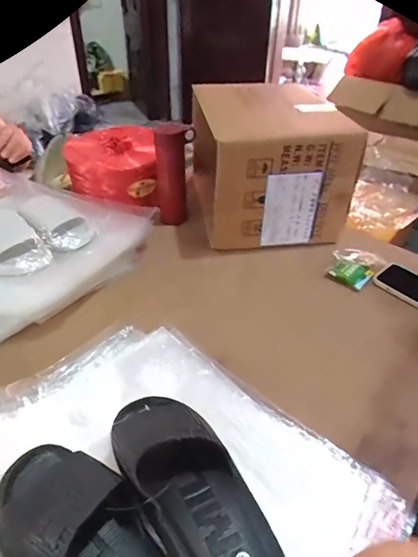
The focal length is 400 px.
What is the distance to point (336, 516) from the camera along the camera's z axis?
1.631ft

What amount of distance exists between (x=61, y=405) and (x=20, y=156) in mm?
596

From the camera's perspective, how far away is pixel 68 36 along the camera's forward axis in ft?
6.752

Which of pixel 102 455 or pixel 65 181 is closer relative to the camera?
pixel 102 455

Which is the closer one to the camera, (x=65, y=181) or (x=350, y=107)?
(x=65, y=181)

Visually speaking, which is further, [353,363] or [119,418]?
[353,363]

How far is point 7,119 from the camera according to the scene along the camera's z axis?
82.37 inches

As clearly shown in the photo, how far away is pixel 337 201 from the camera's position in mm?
771

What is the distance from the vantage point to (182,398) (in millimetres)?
543

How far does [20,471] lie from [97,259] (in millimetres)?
407

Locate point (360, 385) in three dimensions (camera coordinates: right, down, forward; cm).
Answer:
(29.2, 20.6, 76.5)

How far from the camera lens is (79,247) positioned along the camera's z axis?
0.743m

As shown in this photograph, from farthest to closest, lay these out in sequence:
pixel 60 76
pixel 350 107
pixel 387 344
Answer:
1. pixel 60 76
2. pixel 350 107
3. pixel 387 344

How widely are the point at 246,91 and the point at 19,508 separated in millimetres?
858

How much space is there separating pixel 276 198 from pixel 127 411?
46.6 centimetres

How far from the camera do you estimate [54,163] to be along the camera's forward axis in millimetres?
1149

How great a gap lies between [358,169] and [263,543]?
0.598 meters

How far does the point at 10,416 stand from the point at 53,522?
0.177m

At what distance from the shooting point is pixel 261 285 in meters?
0.811

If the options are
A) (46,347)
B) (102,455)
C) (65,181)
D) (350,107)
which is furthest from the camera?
(350,107)

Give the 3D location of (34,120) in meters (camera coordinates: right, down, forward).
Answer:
(-0.918, -0.830, 2.084)

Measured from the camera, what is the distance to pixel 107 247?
0.770m

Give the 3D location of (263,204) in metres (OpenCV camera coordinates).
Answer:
(0.104, -0.142, 0.756)
